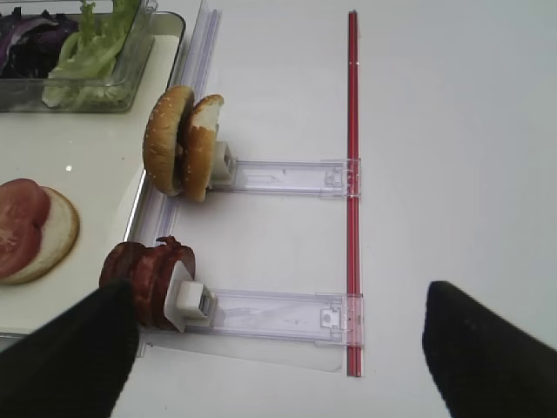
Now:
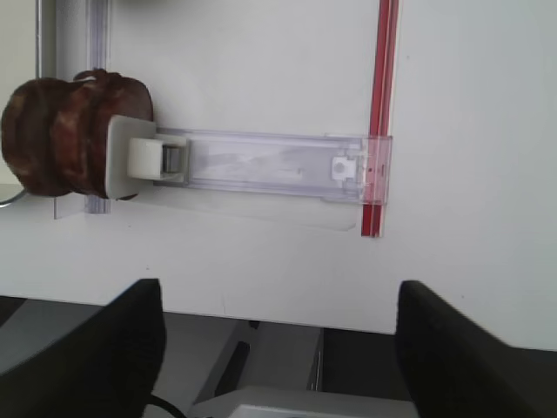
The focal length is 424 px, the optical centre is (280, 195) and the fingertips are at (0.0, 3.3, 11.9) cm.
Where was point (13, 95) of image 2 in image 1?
[116, 246]
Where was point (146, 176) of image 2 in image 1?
[189, 307]
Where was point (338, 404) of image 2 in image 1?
out of view
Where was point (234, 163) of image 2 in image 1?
[248, 315]
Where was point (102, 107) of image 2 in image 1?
[170, 256]
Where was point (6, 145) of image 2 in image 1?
[104, 275]
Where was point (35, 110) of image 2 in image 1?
[125, 258]
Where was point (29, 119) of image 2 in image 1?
[122, 262]
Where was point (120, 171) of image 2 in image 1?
[173, 302]
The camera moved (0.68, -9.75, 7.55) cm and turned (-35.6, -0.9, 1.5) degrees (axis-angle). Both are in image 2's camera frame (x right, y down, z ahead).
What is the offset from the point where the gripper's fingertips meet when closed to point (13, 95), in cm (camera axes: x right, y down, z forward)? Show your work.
Match in image 1: (116, 246)
Lens distortion: small
With the camera's turn undone = (116, 246) rotated by (35.6, 0.9, -1.5) degrees = (101, -32)
Disparity in y = -32 − 95 = -127 px
Pixels from centre = -32 − 195 = -227 px
Depth = (focal length × move down − pixels from centre × move ahead) ÷ disparity = (424 × (-9.75) − (-227) × 7.55) ÷ (-127) = (-4134 − (-1713.85)) ÷ (-127) = -2420.15 ÷ (-127) = 19.1 cm
Right of the camera = (x − centre x) × depth ÷ focal length = (13 − 280) × 19.1 ÷ 424 = -12.0 cm
Down from the camera = (y − centre y) × depth ÷ focal length = (95 − 195) × 19.1 ÷ 424 = -4.5 cm
Offset = (right, down, depth) − fingertips = (-12.0, -4.5, 19.1) − (0.0, 3.3, 11.9) = (-12.0, -7.8, 7.2) cm
Between the fingers? no
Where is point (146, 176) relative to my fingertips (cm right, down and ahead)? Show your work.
Match in image 1: (189, 307)
Lens distortion: small
With the camera's turn undone = (189, 307) rotated by (35.6, 0.9, -1.5) degrees = (193, 36)
Disparity in y = 36 − 176 = -140 px
Pixels from centre = 36 − 195 = -159 px
Depth = (focal length × move down − pixels from centre × move ahead) ÷ disparity = (424 × (-9.75) − (-159) × 7.55) ÷ (-140) = (-4134 − (-1200.45)) ÷ (-140) = -2933.55 ÷ (-140) = 21.0 cm
Right of the camera = (x − centre x) × depth ÷ focal length = (146 − 280) × 21.0 ÷ 424 = -6.6 cm
Down from the camera = (y − centre y) × depth ÷ focal length = (176 − 195) × 21.0 ÷ 424 = -0.9 cm
Offset = (right, down, depth) − fingertips = (-6.6, -0.9, 21.0) − (0.0, 3.3, 11.9) = (-6.6, -4.2, 9.1) cm
Between the fingers? no
